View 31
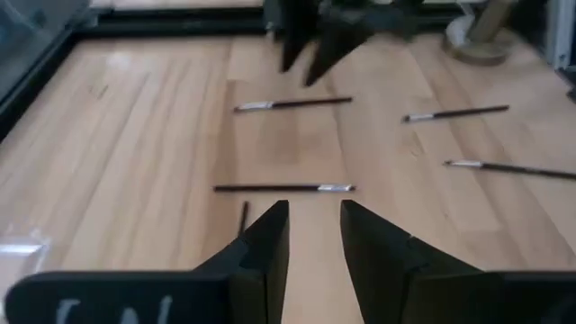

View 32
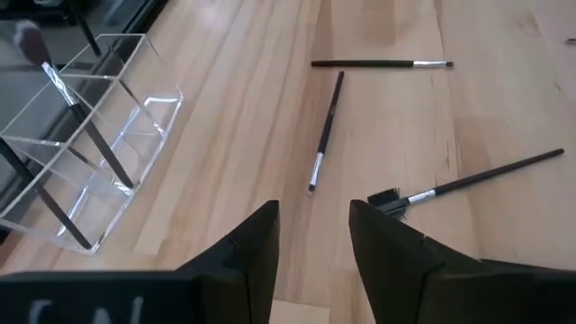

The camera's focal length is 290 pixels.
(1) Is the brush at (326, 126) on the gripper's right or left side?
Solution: right
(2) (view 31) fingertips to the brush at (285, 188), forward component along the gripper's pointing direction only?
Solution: 16.9 cm
